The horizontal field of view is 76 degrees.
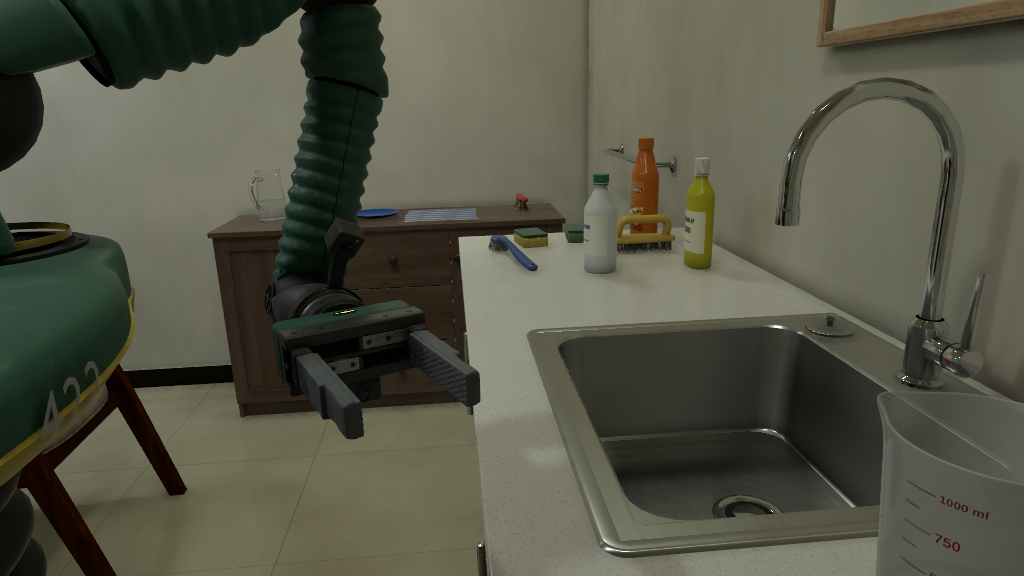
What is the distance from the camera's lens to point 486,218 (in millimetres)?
2692

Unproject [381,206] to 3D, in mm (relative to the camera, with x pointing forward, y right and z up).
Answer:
(2994, -595, 371)

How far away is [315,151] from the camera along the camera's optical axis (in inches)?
23.70

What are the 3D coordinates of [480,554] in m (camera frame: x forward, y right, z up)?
(0.865, -0.041, -0.351)

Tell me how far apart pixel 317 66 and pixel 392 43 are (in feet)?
7.89

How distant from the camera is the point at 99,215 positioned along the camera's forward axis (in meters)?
2.89

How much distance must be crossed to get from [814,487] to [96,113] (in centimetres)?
304.2

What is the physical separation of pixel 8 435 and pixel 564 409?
1.837 feet

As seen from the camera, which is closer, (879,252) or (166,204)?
(879,252)

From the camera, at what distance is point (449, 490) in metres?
2.22

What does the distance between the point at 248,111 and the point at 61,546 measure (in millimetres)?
1773

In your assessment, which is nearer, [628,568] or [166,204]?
[628,568]

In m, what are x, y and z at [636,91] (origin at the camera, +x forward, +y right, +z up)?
(2.203, 0.418, 0.659)

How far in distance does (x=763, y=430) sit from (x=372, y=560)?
4.217ft

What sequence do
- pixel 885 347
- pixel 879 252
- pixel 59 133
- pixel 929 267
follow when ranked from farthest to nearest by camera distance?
1. pixel 59 133
2. pixel 879 252
3. pixel 885 347
4. pixel 929 267

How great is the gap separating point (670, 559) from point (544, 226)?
220.1cm

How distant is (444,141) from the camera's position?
2944 mm

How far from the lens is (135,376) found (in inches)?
121.59

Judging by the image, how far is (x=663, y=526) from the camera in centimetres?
54.8

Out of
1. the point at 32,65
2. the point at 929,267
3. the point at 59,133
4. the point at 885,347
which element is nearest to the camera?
the point at 32,65

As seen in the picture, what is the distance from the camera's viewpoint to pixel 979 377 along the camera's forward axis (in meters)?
0.81

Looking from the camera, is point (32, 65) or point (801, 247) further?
point (801, 247)

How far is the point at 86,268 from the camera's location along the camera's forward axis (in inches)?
17.26
